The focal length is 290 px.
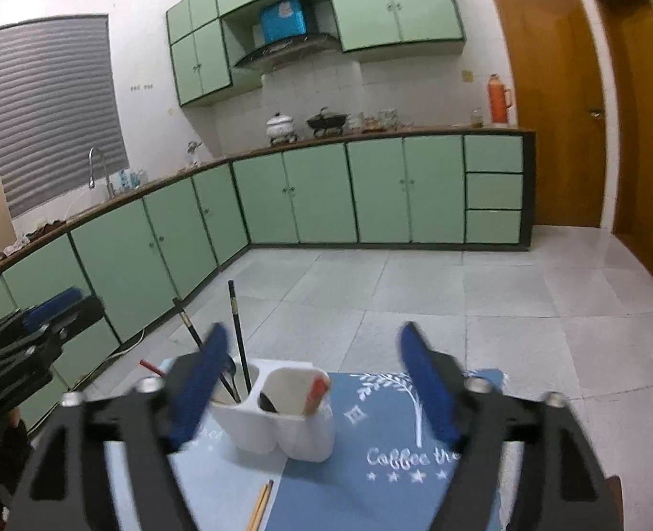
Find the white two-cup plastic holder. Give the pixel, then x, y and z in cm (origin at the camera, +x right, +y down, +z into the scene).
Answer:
[273, 411], at (-5.5, 15.9, 28.7)

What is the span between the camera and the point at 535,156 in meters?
1.304

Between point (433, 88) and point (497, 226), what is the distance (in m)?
1.105

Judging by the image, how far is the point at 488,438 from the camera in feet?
0.203

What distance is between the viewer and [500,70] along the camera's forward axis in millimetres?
1496

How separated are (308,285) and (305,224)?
0.571 meters

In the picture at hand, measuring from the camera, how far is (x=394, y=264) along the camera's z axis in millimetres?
1794

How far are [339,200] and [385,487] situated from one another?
70.98 inches

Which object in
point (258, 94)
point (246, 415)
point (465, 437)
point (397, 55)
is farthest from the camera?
point (258, 94)

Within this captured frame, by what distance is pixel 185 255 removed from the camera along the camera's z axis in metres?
1.718

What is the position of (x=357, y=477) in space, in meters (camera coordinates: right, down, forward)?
(0.040, 0.260, 0.288)

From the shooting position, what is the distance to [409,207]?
177.8 cm

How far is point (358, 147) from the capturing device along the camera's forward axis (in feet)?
5.587

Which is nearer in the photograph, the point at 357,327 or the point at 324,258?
the point at 357,327

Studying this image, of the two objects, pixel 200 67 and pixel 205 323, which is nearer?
pixel 205 323

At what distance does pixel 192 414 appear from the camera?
3.09 inches

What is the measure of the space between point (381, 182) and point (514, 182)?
0.848 metres

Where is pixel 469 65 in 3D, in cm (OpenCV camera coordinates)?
(106.7, -143.5, 157.1)
